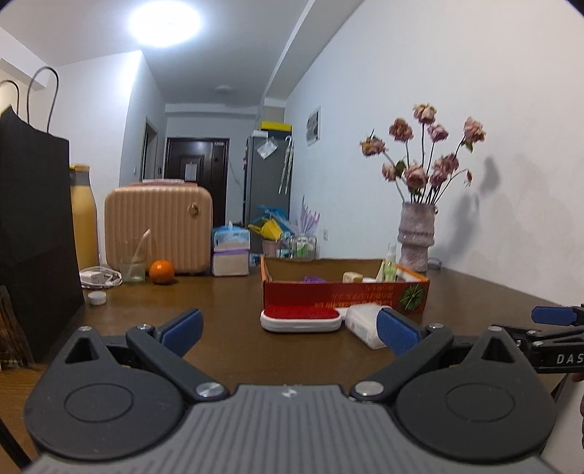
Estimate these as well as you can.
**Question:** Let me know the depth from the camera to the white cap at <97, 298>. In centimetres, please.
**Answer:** 42.2 centimetres.

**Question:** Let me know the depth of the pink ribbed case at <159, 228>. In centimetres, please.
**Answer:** 63.8 centimetres.

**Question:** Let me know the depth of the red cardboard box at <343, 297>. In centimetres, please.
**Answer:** 46.2 centimetres.

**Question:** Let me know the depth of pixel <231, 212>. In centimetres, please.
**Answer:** 484.1 centimetres.

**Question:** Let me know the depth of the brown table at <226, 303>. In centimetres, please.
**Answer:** 52.1 centimetres.

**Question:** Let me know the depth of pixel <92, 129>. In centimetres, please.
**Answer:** 215.0 centimetres.

